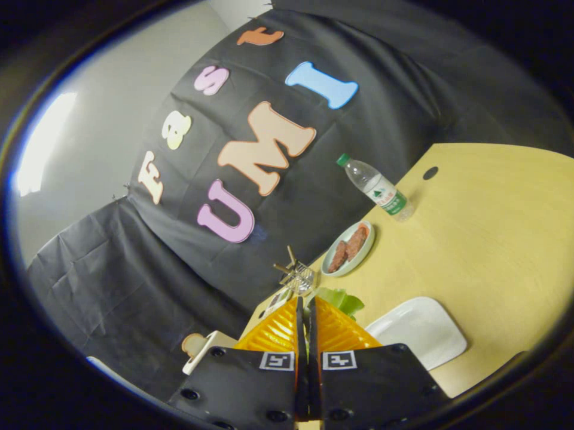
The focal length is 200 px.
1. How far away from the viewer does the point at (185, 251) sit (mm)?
About 1098 millimeters
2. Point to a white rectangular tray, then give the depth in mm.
(421, 334), 152 millimeters
